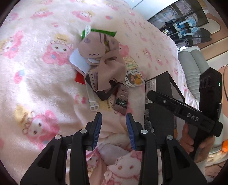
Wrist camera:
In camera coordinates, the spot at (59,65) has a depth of 5 in.
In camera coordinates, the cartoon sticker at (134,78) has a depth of 10 in.
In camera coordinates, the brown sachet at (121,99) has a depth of 8 in.
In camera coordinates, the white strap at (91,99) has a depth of 7 in.
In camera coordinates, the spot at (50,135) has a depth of 4 in.
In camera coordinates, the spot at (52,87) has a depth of 5 in.
